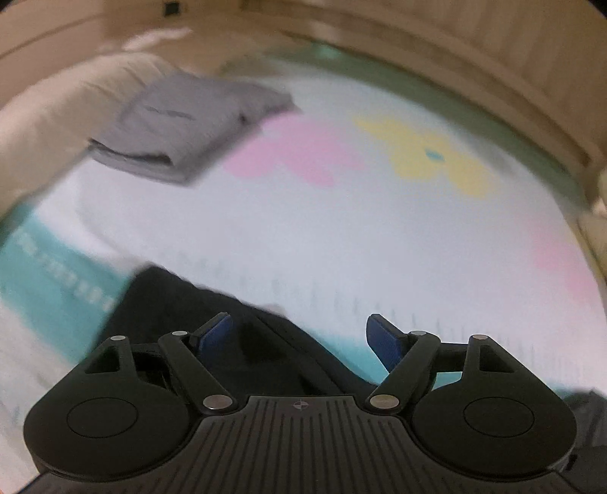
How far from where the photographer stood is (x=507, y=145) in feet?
2.452

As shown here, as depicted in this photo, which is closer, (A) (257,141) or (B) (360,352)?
(B) (360,352)

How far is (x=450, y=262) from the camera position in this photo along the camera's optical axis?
323mm

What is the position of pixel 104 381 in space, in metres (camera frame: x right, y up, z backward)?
(-0.057, -0.036, -0.059)

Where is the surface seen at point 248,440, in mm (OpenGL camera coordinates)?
(-12, -39, -50)

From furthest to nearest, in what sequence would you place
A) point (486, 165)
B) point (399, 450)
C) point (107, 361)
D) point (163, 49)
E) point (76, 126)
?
point (486, 165)
point (163, 49)
point (76, 126)
point (107, 361)
point (399, 450)

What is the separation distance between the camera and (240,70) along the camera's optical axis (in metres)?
0.597

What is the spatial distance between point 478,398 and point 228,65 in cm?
76.7

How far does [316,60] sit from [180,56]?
1.559 ft

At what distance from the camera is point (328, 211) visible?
0.330 meters

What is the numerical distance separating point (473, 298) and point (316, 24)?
1.075m

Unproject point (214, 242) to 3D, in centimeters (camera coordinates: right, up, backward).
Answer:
(-8.8, 1.0, -26.8)

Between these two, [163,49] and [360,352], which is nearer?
[360,352]

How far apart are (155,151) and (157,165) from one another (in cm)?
1.8

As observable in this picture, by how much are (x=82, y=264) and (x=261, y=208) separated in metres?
0.202

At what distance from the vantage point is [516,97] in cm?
77.6

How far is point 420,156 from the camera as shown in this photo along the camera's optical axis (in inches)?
19.32

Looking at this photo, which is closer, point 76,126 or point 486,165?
point 76,126

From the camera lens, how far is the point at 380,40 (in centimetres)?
81.9

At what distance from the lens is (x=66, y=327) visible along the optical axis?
0.554ft

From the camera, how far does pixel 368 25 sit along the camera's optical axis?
785 mm

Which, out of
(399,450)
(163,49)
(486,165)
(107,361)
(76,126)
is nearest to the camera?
(399,450)

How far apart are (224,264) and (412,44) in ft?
3.511
